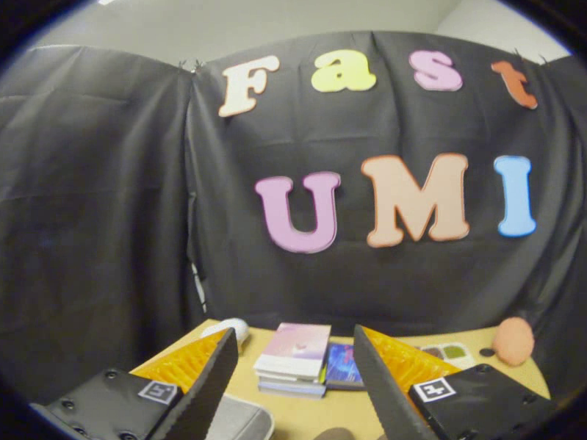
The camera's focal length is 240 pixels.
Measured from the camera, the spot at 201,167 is 926 mm away.
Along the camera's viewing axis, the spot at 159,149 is 808 mm out.
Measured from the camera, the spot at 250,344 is 672 mm away.
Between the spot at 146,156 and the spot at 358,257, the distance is 881 mm.
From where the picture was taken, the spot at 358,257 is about 785 mm away.
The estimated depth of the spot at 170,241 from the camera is 863 mm.
